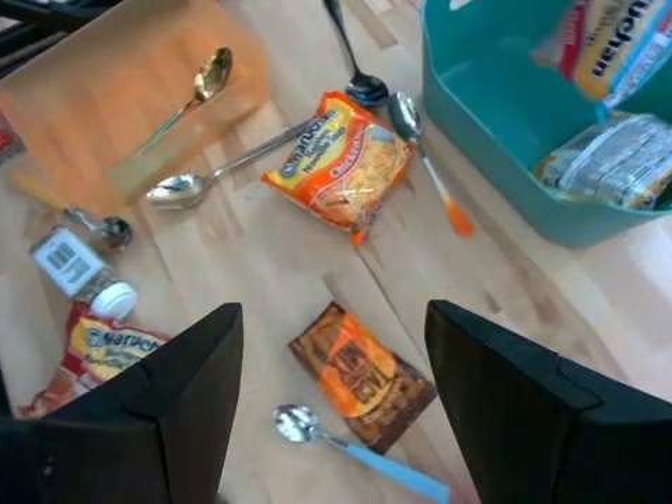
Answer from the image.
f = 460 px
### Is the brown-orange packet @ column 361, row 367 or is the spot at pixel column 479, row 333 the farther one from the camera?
The brown-orange packet @ column 361, row 367.

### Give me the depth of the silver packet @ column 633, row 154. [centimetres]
~40.0cm.

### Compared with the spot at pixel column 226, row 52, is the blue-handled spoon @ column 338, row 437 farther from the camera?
No.

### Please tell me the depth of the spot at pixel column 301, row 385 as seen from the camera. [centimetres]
~41.3cm.

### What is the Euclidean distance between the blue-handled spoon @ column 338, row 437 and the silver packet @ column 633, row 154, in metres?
~0.348m.

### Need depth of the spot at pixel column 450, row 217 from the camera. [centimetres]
~46.5cm.

